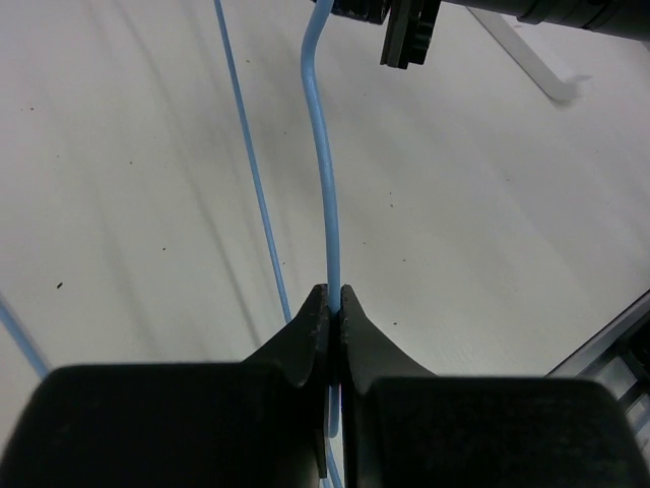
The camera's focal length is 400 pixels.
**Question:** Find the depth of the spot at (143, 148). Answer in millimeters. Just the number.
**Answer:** 258

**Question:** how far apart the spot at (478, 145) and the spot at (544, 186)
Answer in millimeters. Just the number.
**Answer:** 70

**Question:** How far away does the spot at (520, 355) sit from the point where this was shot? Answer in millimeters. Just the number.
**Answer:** 276

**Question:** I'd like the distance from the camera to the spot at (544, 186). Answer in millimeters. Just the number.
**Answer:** 351

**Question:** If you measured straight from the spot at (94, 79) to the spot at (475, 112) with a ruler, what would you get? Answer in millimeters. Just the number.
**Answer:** 310

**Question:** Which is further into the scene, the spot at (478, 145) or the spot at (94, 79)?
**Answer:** spot at (478, 145)

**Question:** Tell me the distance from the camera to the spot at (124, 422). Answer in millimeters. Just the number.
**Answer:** 31

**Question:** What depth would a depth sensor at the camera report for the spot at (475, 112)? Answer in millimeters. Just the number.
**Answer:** 363

